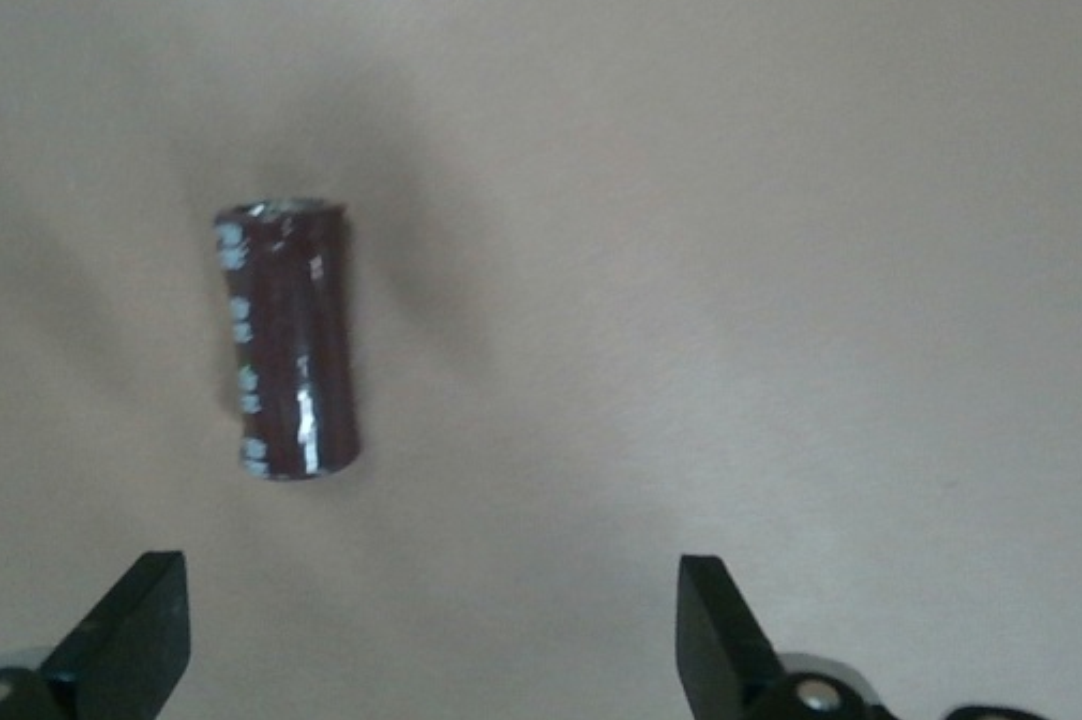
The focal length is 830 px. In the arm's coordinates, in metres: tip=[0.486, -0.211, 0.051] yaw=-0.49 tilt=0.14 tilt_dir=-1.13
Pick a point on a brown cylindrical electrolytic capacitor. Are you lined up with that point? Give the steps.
Brown cylindrical electrolytic capacitor: at (279, 245)
Going straight down, the gripper lands at: (421, 480)
Error right in the image ≈ -0.030 m
Error up in the image ≈ 0.068 m
Image right, in the arm's axes = (cos(yaw), sin(yaw)) = (cos(-0.49), sin(-0.49)) = (0.882, -0.471)
Image up, in the arm's axes = (-sin(yaw), cos(yaw)) = (0.471, 0.882)
Move = error right · image right + error up · image up = -0.030 · (0.882, -0.471) + 0.068 · (0.471, 0.882) = (0.006, 0.074) m
New position = tip + move = (0.486, -0.211) + (0.006, 0.074) = (0.492, -0.137) m
Distance to move = √(0.006² + 0.074²) = 0.074 m
Lined up (within 0.02 m)? 0.074 ≥ 0.02, so no
